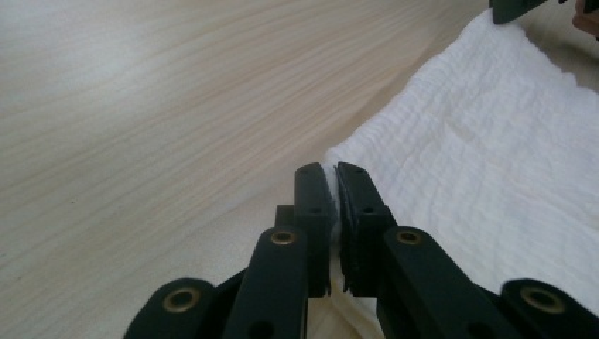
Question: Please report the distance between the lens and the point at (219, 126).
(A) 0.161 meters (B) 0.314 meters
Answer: (A) 0.161 meters

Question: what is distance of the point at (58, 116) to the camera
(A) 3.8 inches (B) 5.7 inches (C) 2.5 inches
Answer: (B) 5.7 inches

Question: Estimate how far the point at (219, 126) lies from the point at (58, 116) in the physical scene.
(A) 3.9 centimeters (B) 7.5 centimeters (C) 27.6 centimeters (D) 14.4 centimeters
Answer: (B) 7.5 centimeters

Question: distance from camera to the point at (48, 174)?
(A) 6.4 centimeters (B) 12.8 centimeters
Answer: (B) 12.8 centimeters

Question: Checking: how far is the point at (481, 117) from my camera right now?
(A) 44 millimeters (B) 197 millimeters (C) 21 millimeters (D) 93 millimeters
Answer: (B) 197 millimeters

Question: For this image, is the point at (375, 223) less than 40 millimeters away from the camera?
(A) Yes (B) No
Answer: (B) No

